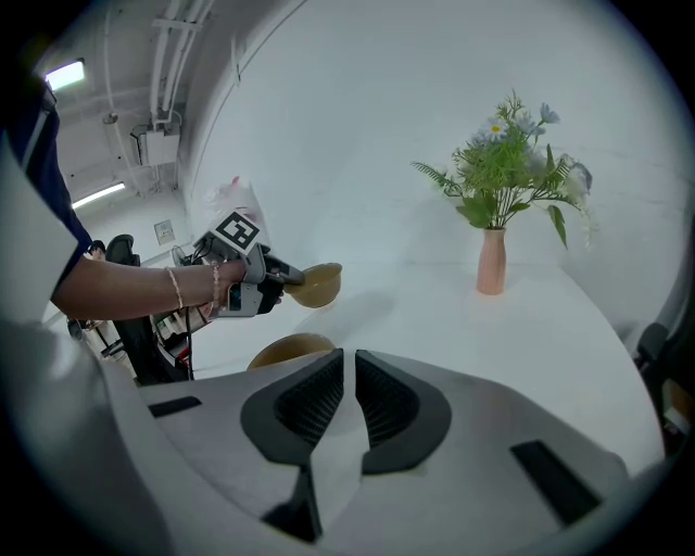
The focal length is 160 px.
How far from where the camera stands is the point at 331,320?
334mm

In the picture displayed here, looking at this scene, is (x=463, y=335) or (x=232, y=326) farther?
(x=232, y=326)

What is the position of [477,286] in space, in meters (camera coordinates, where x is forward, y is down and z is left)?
(0.302, 0.029, -0.277)

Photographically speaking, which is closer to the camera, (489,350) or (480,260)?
(489,350)

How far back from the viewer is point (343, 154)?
19.71 inches

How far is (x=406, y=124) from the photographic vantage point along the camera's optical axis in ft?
1.161

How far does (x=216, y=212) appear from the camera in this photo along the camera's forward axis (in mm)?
789

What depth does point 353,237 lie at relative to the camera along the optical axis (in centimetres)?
62.0

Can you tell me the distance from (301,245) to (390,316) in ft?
2.144

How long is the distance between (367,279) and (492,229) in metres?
0.336

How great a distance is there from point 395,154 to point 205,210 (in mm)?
1078

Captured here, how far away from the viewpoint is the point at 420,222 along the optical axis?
1.498 feet

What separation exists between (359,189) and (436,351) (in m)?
0.517

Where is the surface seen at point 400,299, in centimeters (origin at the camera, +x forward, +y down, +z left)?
(35.1, 5.9, -11.3)

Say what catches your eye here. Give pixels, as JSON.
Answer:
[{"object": "held bowl", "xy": [315, 285]}]

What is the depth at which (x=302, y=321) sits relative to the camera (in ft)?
1.154

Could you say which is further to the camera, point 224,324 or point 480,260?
point 224,324

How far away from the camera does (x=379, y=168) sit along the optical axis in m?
0.458
